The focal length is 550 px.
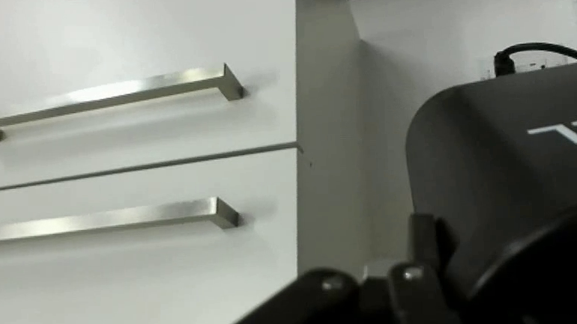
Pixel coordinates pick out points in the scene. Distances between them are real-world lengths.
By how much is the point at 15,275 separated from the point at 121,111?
15.8cm

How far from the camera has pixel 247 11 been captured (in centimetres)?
49.2

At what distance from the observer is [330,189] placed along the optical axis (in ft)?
1.65

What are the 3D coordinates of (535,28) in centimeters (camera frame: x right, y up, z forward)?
(33.3, 18.1, 72.7)

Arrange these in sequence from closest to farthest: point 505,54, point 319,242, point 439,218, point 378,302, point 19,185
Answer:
1. point 378,302
2. point 439,218
3. point 319,242
4. point 19,185
5. point 505,54

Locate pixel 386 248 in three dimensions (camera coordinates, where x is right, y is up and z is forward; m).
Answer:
(0.121, -0.107, 0.667)

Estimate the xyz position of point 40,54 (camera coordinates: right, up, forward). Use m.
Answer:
(-0.236, 0.102, 0.555)

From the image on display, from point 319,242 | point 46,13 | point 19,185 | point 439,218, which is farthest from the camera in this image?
point 46,13

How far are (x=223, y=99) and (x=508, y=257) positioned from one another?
1.213ft

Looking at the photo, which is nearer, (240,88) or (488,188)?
(488,188)

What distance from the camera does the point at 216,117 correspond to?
0.45 meters

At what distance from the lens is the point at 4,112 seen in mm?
490

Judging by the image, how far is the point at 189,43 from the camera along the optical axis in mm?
498

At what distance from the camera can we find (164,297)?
1.319ft

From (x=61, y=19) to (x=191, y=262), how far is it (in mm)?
307

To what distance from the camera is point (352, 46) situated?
75.5 centimetres

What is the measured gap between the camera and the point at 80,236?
0.45m

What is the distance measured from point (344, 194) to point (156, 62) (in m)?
0.22

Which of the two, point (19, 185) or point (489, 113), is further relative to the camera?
point (19, 185)

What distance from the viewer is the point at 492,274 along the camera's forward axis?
11.1cm

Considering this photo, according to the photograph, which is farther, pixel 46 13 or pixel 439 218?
pixel 46 13

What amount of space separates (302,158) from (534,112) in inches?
11.24

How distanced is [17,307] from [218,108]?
220 mm
